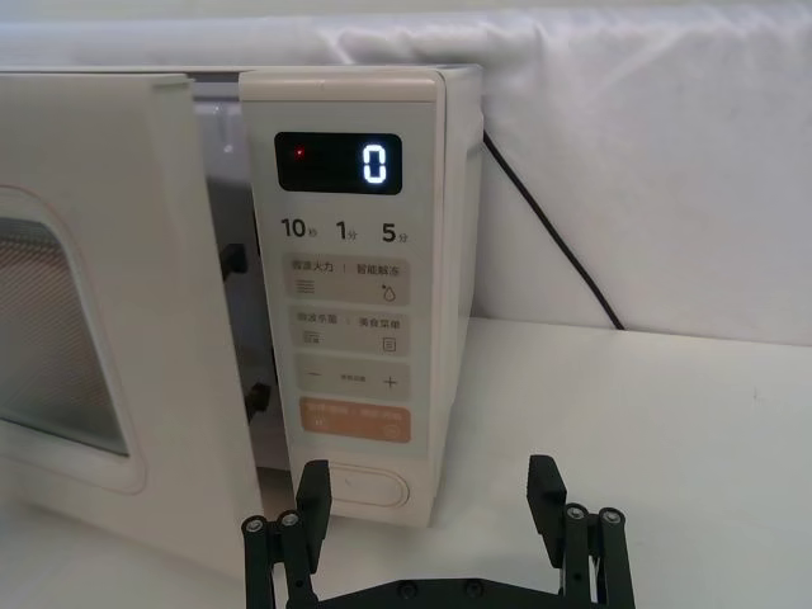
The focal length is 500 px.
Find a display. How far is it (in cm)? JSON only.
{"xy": [336, 163], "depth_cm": 20.0}
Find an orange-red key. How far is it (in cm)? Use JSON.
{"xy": [355, 420], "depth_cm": 25.8}
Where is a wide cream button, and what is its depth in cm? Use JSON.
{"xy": [359, 487], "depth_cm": 28.0}
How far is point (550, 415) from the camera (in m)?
0.403
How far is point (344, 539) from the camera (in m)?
0.301
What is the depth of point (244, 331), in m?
0.259
